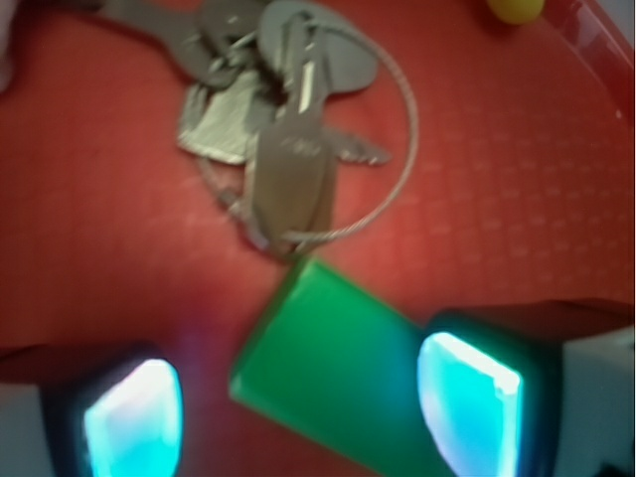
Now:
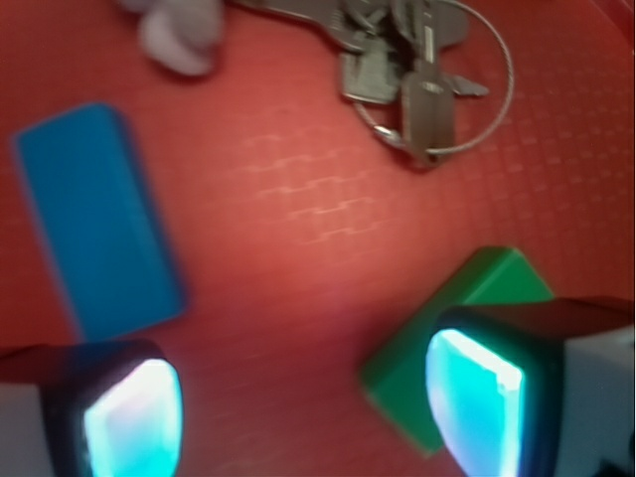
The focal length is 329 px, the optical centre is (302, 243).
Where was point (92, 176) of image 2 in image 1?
out of view
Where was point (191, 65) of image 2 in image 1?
out of view
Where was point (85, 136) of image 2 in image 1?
out of view
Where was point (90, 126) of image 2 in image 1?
out of view
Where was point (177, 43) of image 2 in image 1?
out of view
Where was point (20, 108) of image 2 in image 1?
out of view
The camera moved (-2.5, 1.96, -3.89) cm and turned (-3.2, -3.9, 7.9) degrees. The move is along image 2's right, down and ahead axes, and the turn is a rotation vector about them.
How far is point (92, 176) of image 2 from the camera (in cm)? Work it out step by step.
Same point in image 1: out of view, so can't triangulate
Estimated depth ≈ 8.4 cm
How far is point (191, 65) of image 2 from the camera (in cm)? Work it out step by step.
Same point in image 1: out of view, so can't triangulate
Estimated depth ≈ 9.0 cm
